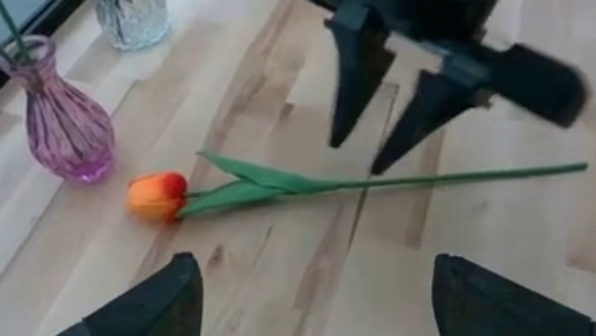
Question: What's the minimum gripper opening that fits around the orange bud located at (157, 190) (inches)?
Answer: Best guess: 1.6 inches.

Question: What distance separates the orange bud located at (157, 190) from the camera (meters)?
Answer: It's about 0.366 meters away.

